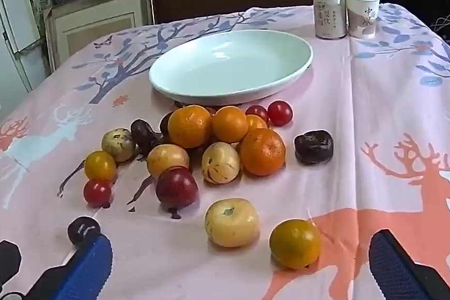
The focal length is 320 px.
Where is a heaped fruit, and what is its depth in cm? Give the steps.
Position in the image: (232, 224)
Opposite edges: (205, 226), (258, 219)
Apparent span = sqrt((258 - 205)**2 + (226 - 219)**2) = 53 px
Real span ~ 4.2 cm
Distance from the camera = focal length * real span / apparent span = 320 * 4.2 / 53 = 25.4 cm
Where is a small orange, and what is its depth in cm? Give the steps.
Position in the image: (261, 149)
Opposite edges: (262, 128), (262, 175)
Apparent span = 175 - 128 = 47 px
Real span ~ 4.5 cm
Distance from the camera = focal length * real span / apparent span = 320 * 4.5 / 47 = 30.6 cm
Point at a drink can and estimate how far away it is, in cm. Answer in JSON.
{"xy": [331, 8], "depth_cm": 55.4}
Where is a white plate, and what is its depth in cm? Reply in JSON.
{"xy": [235, 66], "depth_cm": 52.4}
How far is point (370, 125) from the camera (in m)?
0.355
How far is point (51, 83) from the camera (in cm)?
60.7
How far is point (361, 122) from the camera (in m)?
0.362
